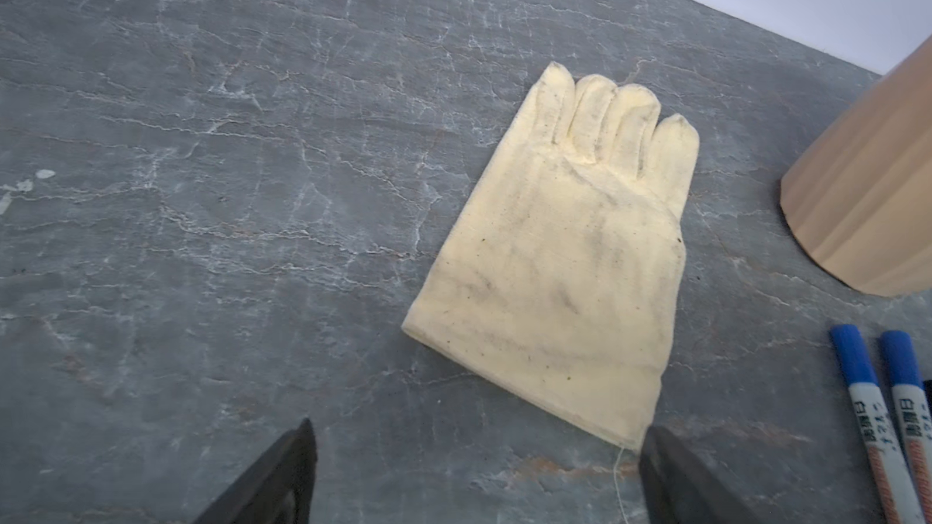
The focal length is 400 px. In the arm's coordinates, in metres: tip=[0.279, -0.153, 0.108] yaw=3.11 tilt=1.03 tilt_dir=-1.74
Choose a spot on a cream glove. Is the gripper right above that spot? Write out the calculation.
Cream glove: at (560, 274)
Going straight down, the gripper lands at: (413, 471)
Gap right in the picture ≈ 0.078 m
Gap up in the picture ≈ 0.094 m
Picture right, in the arm's axes = (cos(yaw), sin(yaw)) = (cos(3.11), sin(3.11)) = (-1.000, 0.032)
Picture up, in the arm's axes = (-sin(yaw), cos(yaw)) = (-0.032, -1.000)
Move = gap right · picture right + gap up · picture up = 0.078 · (-1.000, 0.032) + 0.094 · (-0.032, -1.000) = (-0.081, -0.092) m
Goal = tip + move = (0.279, -0.153) + (-0.081, -0.092) = (0.198, -0.245) m
Distance to move = √((-0.081)² + (-0.092)²) = 0.123 m
Lined up (within 0.02 m)? 0.123 ≥ 0.02, so no
